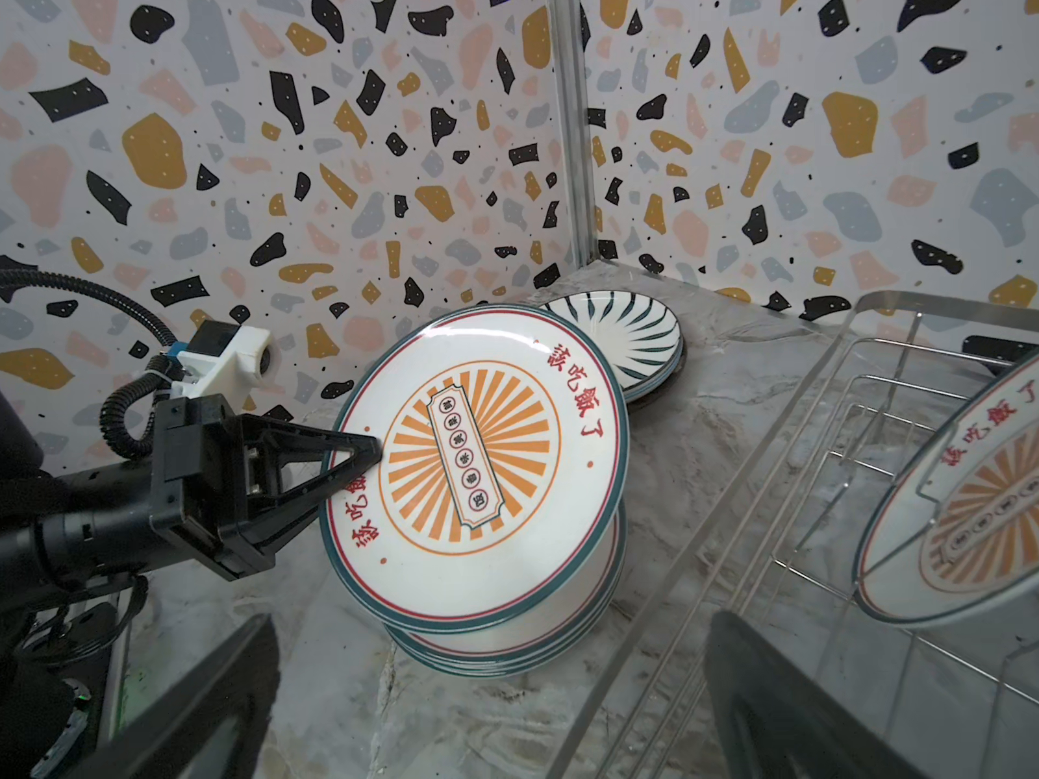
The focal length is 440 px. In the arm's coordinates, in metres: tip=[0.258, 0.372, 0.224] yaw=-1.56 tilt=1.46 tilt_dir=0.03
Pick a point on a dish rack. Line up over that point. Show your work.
Dish rack: at (994, 693)
Where the gripper would land: below the picture
Error right in the picture ≈ 0.229 m
Error up in the picture ≈ 0.055 m
Picture right, in the arm's axes = (cos(yaw), sin(yaw)) = (cos(-1.56), sin(-1.56)) = (0.011, -1.000)
Picture up, in the arm's axes = (-sin(yaw), cos(yaw)) = (1.000, 0.011)
Move = error right × picture right + error up × picture up = 0.229 × (0.011, -1.000) + 0.055 × (1.000, 0.011) = (0.058, -0.228) m
Goal = tip + move = (0.258, 0.372) + (0.058, -0.228) = (0.316, 0.144) m
Distance to move = √(0.058² + (-0.228)²) = 0.235 m
Already lined up (within 0.02 m)? 0.235 ≥ 0.02, so no
